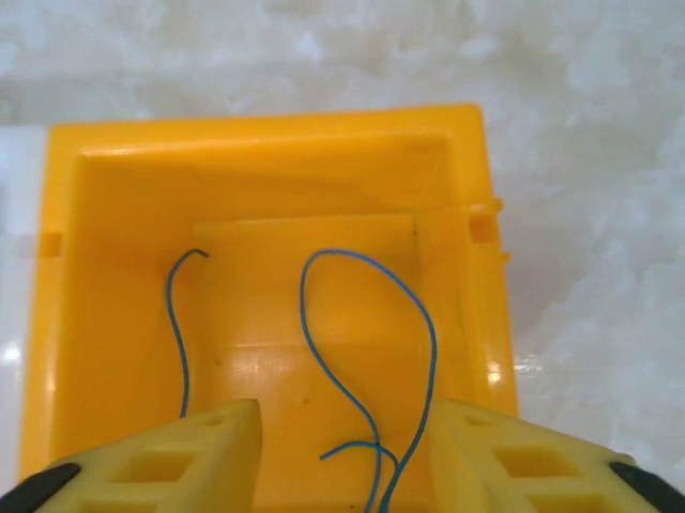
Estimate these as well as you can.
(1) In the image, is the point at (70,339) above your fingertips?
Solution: Yes.
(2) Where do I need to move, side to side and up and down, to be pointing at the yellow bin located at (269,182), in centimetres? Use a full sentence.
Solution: Aligning the claw with the yellow bin located at (269,182) in the tool frame takes 2.5 centimetres to the left and 3.5 centimetres up.
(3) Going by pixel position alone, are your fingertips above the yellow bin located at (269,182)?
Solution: No.
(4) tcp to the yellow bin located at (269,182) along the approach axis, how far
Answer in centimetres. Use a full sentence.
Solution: Looking down the gripper's axis, the fingertips are behind the yellow bin located at (269,182) by 6.8 centimetres.
